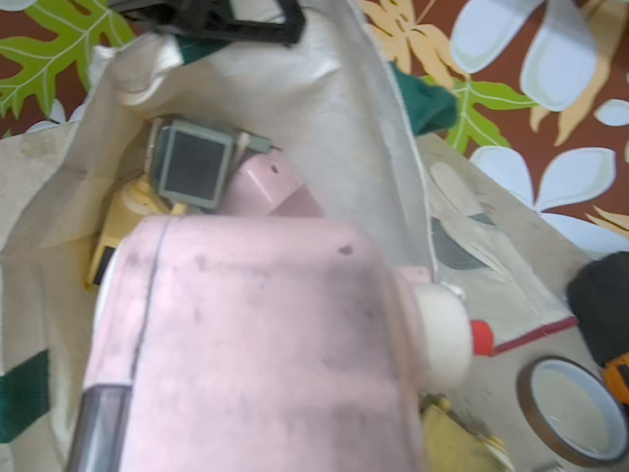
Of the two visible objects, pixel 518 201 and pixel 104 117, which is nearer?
pixel 104 117

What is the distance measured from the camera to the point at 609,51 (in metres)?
0.50

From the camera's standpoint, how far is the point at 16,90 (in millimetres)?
429

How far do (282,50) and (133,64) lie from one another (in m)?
0.09

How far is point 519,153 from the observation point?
1.969 feet

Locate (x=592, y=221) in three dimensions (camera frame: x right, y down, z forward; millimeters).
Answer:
(350, -17, 570)

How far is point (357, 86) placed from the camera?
0.26 metres

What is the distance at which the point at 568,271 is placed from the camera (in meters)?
0.54

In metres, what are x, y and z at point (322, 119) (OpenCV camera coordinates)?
(0.003, -0.080, 0.283)

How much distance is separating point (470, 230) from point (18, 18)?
598 millimetres

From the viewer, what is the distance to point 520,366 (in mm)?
427

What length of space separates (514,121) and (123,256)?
24.53 inches

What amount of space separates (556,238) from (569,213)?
0.04 m

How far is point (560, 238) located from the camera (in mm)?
576

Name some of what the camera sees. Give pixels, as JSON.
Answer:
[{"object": "crank knob", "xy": [438, 335]}]

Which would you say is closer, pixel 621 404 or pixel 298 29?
pixel 298 29

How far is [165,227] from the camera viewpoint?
0.07 m

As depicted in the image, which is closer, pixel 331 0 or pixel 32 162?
pixel 331 0
